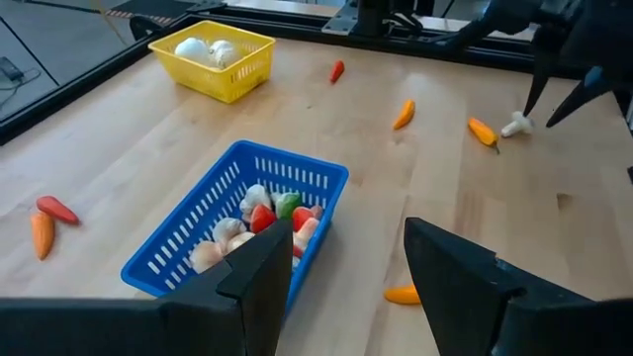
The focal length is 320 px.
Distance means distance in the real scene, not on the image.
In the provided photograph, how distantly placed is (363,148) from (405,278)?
0.541ft

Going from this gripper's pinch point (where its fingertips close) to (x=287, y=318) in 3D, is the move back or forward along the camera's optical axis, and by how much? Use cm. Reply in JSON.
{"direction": "forward", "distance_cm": 13.4}

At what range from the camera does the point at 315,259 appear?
0.913ft

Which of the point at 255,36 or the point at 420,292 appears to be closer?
the point at 420,292

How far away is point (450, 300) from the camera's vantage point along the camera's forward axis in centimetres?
7.7

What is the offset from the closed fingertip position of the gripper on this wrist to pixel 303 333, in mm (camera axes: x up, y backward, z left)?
(-94, -126, 22)

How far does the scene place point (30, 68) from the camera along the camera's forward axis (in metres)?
2.37

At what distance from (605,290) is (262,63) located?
45.6 cm

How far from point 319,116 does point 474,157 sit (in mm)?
195

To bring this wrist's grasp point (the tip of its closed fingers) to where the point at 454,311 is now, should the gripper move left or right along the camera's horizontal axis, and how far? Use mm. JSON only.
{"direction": "right", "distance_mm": 22}

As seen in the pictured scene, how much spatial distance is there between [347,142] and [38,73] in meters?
2.95

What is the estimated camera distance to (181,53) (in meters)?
0.45

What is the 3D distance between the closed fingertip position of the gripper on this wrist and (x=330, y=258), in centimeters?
17.6

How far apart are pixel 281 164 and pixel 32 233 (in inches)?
9.86

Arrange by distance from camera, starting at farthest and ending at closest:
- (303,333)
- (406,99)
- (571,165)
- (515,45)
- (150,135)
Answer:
1. (515,45)
2. (406,99)
3. (150,135)
4. (571,165)
5. (303,333)

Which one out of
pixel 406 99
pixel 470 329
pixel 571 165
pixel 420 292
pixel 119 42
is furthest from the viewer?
pixel 119 42

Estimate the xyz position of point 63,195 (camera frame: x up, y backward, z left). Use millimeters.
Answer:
(-15, -339, 273)

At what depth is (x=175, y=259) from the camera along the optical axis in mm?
250

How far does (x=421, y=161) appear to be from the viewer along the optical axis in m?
0.36

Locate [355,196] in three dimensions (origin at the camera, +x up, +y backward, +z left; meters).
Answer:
(-0.015, -0.326, -0.037)

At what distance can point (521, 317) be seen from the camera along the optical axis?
0.05 m

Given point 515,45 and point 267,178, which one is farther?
point 515,45

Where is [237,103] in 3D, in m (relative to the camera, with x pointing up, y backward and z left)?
(0.110, -0.450, 0.114)

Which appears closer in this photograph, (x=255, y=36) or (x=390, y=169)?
(x=390, y=169)

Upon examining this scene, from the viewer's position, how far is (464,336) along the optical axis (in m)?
0.07

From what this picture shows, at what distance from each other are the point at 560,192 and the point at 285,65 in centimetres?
41.3

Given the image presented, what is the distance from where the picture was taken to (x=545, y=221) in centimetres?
29.9
